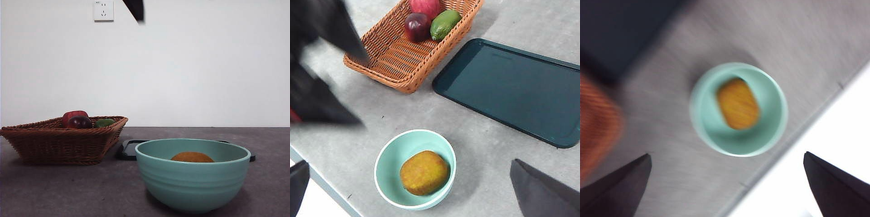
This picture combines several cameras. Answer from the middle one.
check: width of the dark purple fruit at (x=418, y=25) < 1 inch? Reply YES or NO. Answer: NO
How far into the scene is the red apple at (x=424, y=2), counting from the camera? Answer: 23.8 inches
Please compute the straight-line distance between the green fruit at (x=444, y=24) and the dark purple fruit at (x=418, y=25). Answer: 2.3 inches
